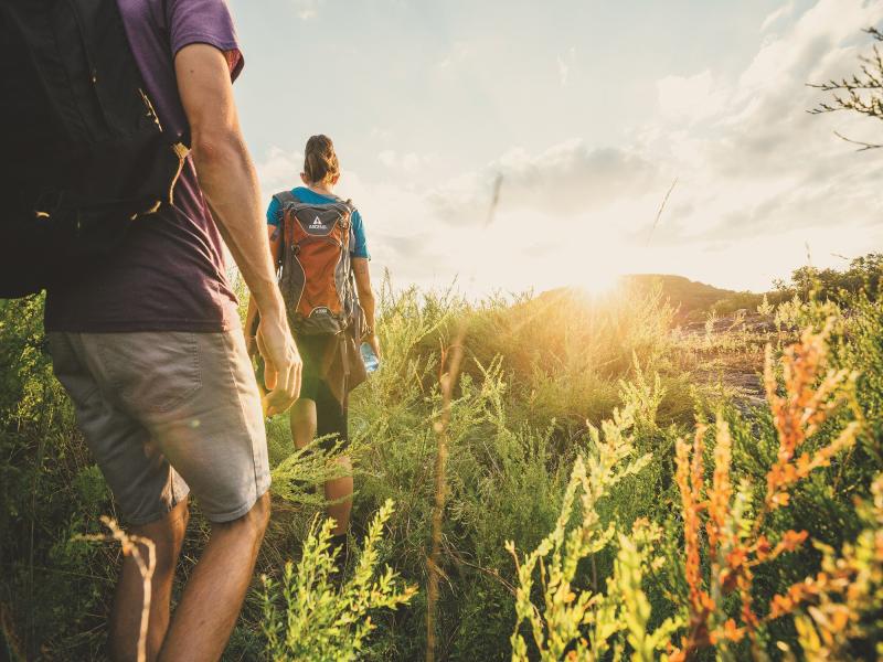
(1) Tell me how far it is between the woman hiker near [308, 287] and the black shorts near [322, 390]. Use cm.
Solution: About 39.0 cm, straight-line.
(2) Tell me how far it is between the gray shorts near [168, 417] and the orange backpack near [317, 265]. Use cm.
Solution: About 94.8 cm, straight-line.
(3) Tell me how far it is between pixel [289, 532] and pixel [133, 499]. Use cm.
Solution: About 76.9 cm, straight-line.
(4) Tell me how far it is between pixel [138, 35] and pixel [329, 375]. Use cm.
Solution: About 121.3 cm, straight-line.
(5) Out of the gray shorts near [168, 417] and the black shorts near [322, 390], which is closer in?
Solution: That's the gray shorts.
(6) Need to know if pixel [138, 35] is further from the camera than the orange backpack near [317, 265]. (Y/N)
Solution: N
